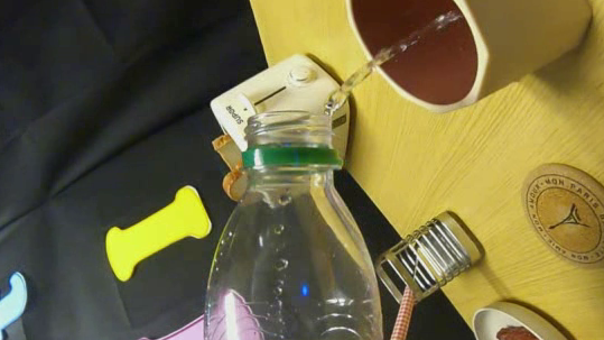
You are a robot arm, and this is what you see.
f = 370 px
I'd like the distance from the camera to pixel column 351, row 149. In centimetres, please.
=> Approximately 59.7 cm.
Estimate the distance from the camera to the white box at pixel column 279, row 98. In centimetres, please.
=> Approximately 44.2 cm.
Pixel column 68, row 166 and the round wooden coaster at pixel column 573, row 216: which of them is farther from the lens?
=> Pixel column 68, row 166.
